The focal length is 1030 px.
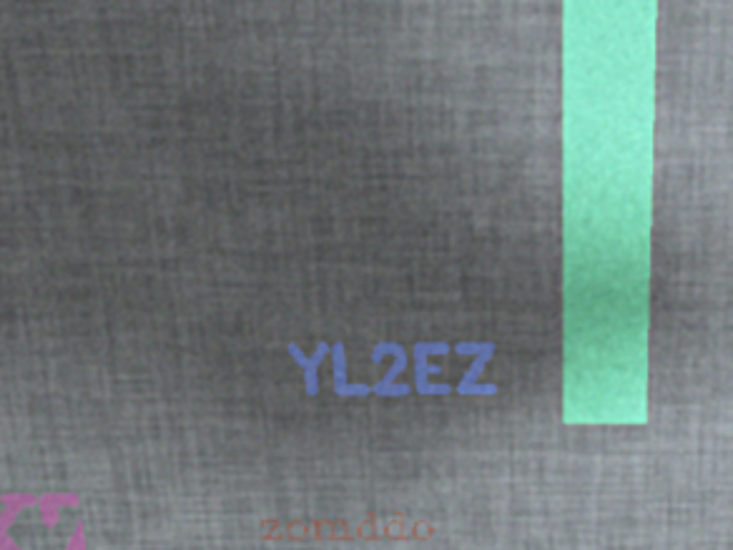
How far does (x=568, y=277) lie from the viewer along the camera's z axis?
0.154m

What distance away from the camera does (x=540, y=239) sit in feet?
0.503

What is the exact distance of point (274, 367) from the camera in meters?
0.166

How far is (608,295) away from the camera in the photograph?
0.503ft

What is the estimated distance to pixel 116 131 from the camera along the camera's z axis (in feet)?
0.528

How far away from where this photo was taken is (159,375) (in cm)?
16.9
